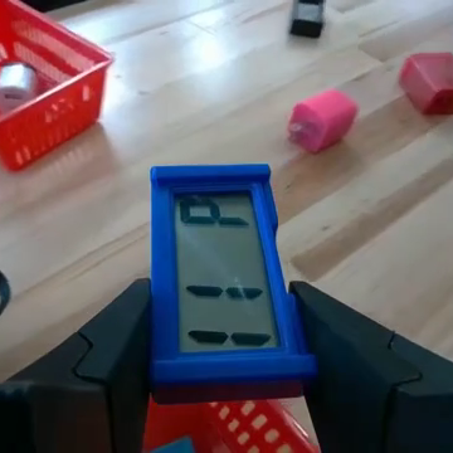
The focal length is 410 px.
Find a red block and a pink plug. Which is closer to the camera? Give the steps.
Red block: pixel (444, 89), depth ≈ 33.9 cm
Pink plug: pixel (324, 115), depth ≈ 30.2 cm
Comparison: 30.2 < 33.9
Closer to the camera: pink plug
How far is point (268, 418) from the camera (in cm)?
16.4
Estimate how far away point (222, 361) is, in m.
0.082
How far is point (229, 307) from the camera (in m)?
0.093
